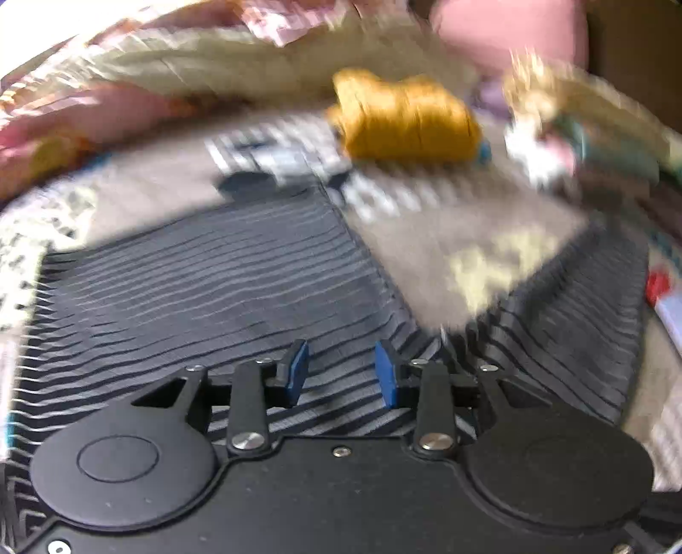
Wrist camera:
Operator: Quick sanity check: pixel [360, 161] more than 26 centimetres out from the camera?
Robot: yes
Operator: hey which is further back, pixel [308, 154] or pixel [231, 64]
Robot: pixel [231, 64]
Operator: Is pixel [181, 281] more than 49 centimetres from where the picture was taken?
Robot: no
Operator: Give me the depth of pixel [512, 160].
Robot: 38.1 centimetres
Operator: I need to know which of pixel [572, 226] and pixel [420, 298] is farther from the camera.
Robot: pixel [572, 226]
